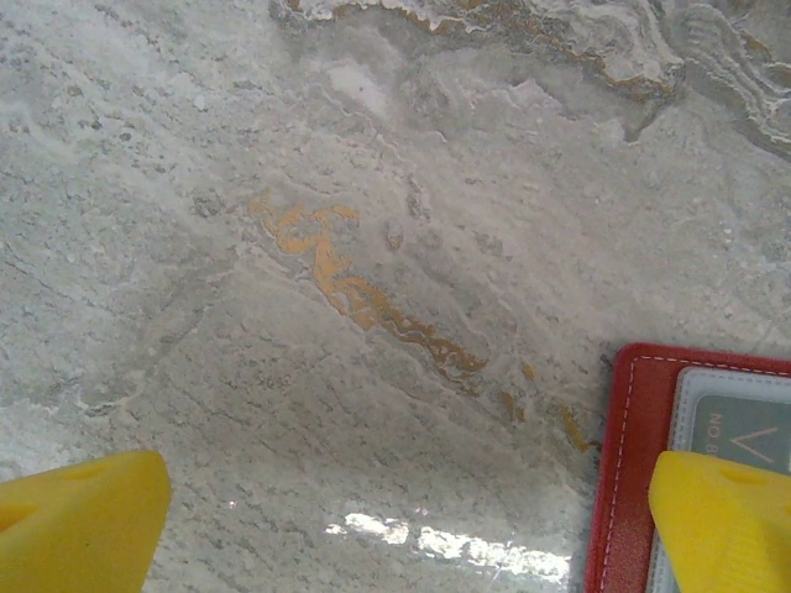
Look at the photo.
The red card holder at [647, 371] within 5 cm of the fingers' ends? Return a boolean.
false
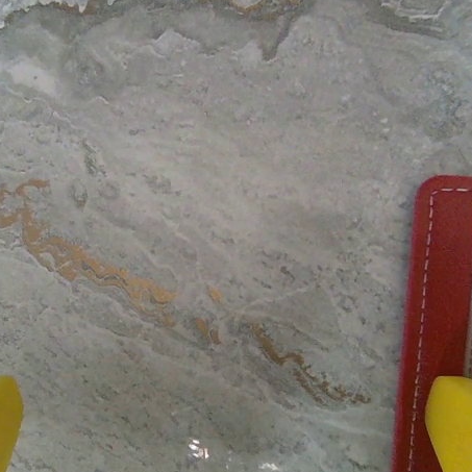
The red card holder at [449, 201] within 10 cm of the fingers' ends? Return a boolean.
true
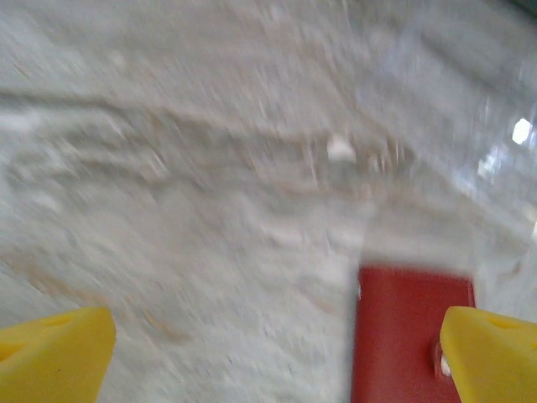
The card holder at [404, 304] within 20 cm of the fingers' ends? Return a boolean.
true
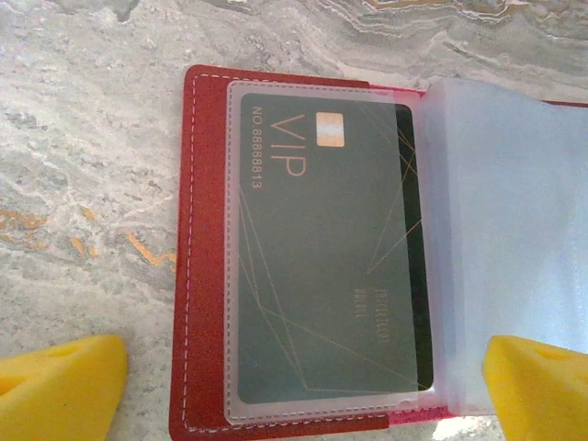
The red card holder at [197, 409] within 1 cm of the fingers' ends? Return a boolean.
false
